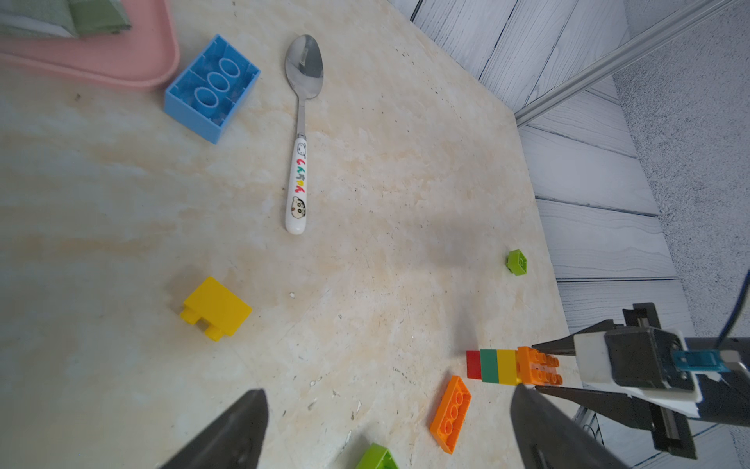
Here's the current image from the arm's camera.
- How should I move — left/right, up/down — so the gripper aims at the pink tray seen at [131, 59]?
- left: 15.7 cm and up: 11.3 cm
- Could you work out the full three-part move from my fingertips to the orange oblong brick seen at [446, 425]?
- right: 6.3 cm, down: 18.3 cm and forward: 10.0 cm
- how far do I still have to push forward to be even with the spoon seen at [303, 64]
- 22.7 cm
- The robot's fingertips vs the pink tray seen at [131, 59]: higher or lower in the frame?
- lower
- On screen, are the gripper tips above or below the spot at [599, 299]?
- below
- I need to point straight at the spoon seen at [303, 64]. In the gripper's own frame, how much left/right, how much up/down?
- left: 7.5 cm and up: 12.1 cm
